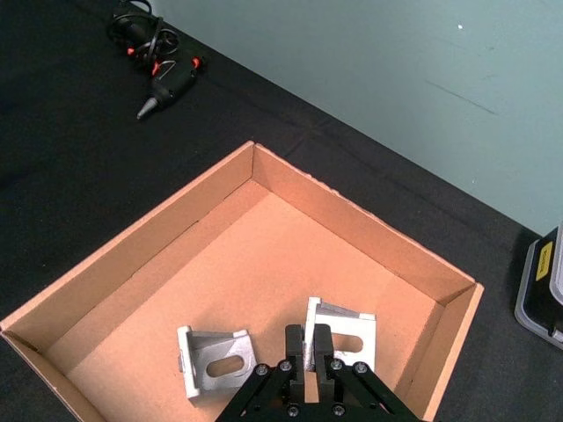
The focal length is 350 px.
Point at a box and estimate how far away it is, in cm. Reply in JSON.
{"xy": [231, 255], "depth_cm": 25.7}
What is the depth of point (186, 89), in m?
0.376
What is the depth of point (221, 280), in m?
0.244
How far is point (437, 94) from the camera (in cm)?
56.0
